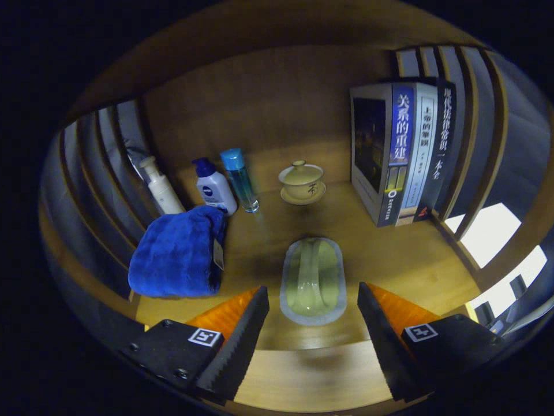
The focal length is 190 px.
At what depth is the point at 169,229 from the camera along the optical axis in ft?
0.958

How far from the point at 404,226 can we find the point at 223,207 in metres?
0.334

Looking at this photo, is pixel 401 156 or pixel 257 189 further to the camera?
pixel 257 189

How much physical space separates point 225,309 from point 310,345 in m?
0.122

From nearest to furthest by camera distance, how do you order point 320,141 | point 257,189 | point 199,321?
point 199,321 < point 320,141 < point 257,189

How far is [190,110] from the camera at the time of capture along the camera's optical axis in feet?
0.995

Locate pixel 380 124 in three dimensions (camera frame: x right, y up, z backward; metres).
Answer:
(0.127, 0.128, -0.197)

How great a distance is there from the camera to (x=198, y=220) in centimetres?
26.9

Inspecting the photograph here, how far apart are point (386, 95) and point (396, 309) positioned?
0.794 feet

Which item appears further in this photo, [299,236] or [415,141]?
[299,236]

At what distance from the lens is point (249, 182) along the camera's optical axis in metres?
0.346

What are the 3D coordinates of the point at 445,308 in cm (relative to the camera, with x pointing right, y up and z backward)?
(19.6, -14.2, -12.5)

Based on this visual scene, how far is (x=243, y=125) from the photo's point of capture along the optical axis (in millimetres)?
332

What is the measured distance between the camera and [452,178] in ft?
0.580

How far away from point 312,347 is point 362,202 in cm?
29.7

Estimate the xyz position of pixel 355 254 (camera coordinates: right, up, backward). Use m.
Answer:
(0.108, -0.075, -0.242)

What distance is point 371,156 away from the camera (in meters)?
0.252

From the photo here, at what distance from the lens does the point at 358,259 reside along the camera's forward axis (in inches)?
9.18

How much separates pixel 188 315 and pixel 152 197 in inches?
10.74

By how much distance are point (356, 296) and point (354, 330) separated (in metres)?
0.051

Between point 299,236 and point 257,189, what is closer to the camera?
point 299,236

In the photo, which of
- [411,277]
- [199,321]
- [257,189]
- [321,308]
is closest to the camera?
[199,321]

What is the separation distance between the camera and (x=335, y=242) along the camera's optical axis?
251 millimetres
